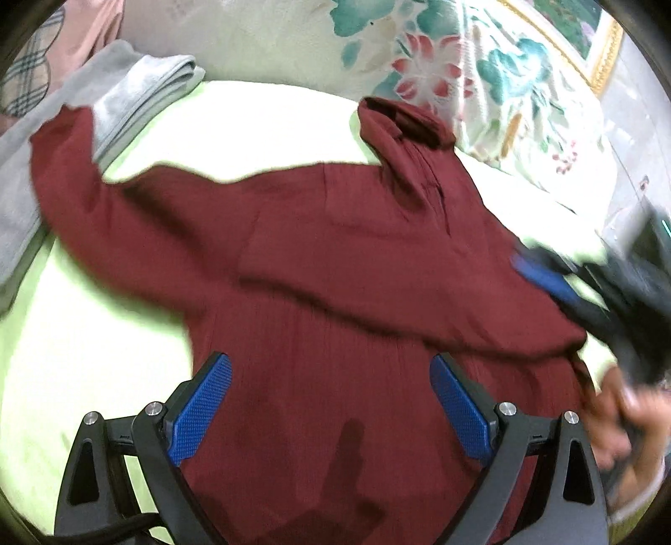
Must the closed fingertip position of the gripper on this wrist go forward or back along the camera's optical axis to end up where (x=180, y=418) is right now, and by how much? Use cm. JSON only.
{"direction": "back", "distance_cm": 7.0}

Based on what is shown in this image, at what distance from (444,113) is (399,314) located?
40.3cm

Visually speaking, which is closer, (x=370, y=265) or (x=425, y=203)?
(x=370, y=265)

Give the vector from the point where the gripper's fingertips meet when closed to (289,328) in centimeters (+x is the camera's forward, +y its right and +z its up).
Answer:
(3.3, -2.7, 0.5)

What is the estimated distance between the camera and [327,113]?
0.334 meters

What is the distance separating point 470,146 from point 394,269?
0.403 meters

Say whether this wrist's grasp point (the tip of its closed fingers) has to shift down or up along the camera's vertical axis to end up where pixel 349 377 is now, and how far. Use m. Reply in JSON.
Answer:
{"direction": "down", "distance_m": 0.026}

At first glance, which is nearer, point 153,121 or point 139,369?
point 139,369

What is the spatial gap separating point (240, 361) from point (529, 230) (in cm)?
45.8

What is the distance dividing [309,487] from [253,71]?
52.5 cm

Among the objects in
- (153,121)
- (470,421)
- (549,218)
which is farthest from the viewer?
(549,218)

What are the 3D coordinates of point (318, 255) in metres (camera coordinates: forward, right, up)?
(0.188, -0.009, 0.019)

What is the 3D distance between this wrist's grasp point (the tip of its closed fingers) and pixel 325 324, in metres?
0.042

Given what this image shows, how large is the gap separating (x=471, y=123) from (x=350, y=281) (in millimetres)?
435

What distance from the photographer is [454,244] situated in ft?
0.789

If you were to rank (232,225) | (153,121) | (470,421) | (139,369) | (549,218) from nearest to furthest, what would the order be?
(470,421)
(139,369)
(232,225)
(153,121)
(549,218)

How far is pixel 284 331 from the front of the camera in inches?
6.33

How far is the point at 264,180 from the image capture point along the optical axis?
0.727 feet

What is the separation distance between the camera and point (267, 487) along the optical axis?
4.30 inches

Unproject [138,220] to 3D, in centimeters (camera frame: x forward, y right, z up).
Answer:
(15.9, -15.4, 4.9)

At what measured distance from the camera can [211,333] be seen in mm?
148

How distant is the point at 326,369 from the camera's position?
0.156m

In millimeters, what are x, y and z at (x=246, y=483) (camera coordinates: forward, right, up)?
(108, -48, -115)

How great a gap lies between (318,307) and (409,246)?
0.100 meters

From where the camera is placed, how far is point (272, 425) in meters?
0.130

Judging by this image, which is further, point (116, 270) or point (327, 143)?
point (327, 143)

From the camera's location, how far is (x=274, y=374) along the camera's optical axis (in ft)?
0.478
